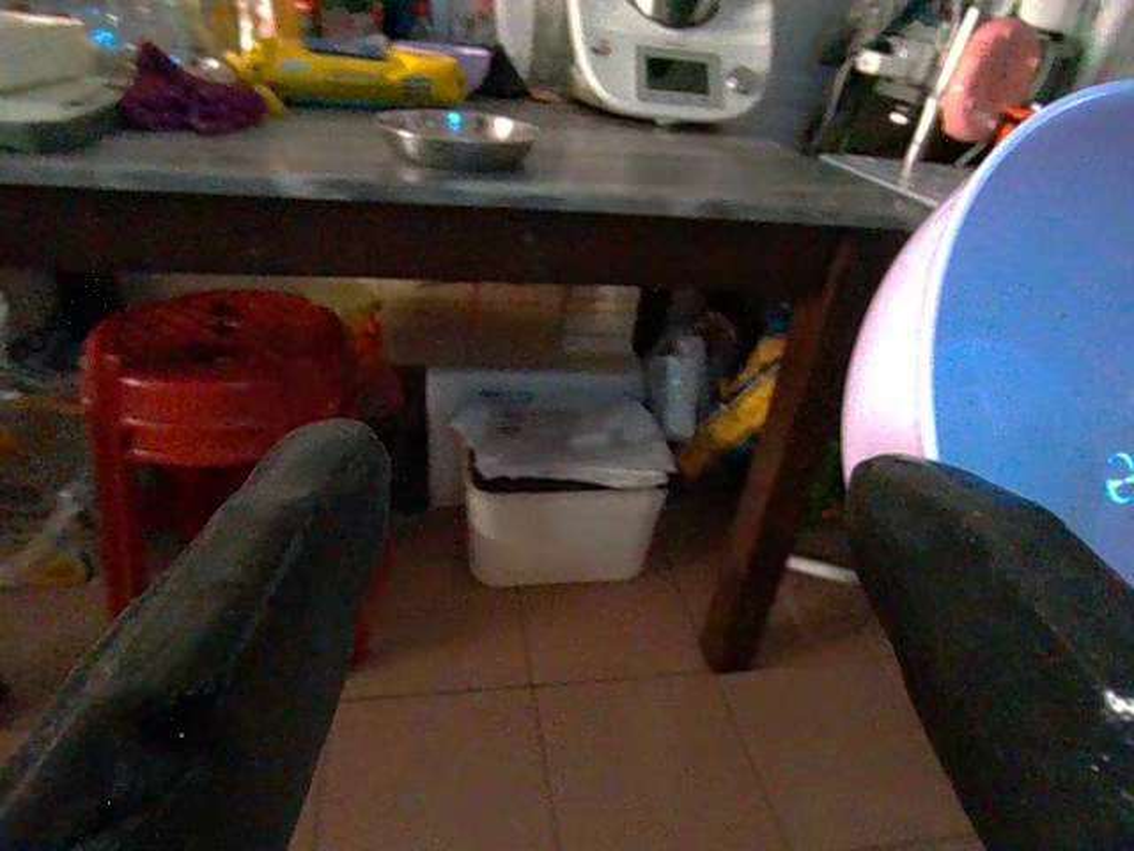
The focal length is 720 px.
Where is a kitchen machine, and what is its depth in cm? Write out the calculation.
Position in the image: (667, 52)
Opposite edges: (571, 62), (771, 62)
Apparent span = 771 - 571 = 200 px
Actual span ≈ 27.9 cm
Depth = focal length · actual span / apparent span = 720 · 27.9 / 200 = 100.4 cm
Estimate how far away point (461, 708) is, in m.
0.985
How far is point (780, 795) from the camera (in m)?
0.924
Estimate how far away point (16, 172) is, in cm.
54.0
